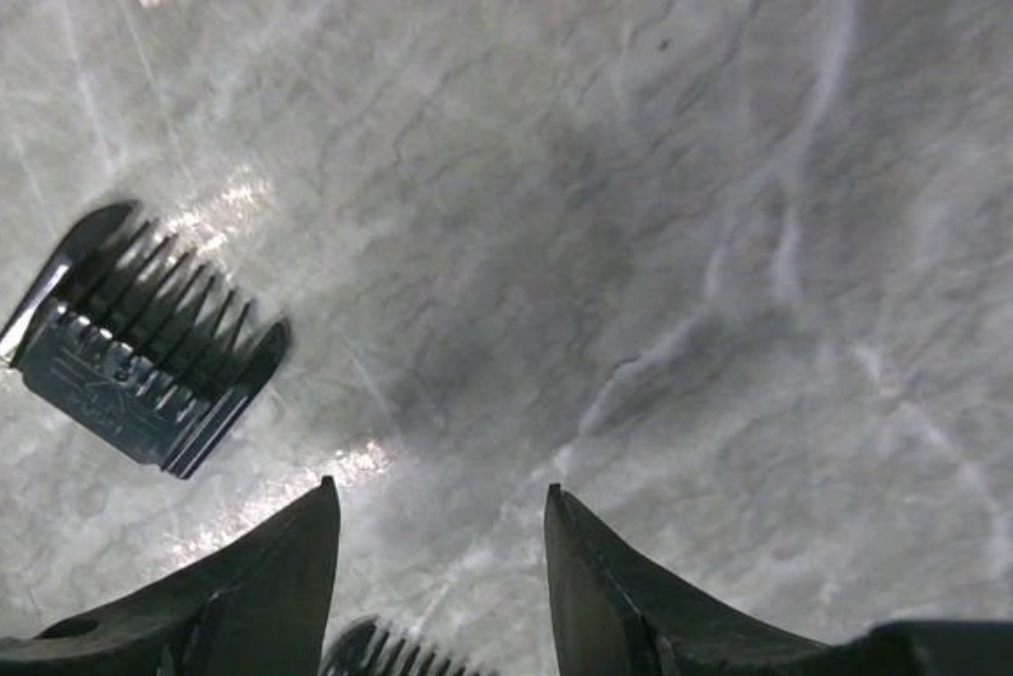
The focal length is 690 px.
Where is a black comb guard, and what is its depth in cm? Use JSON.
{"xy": [129, 332], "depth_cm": 14.6}
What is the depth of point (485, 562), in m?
0.180
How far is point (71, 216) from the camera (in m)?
0.143
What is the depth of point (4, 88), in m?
0.133
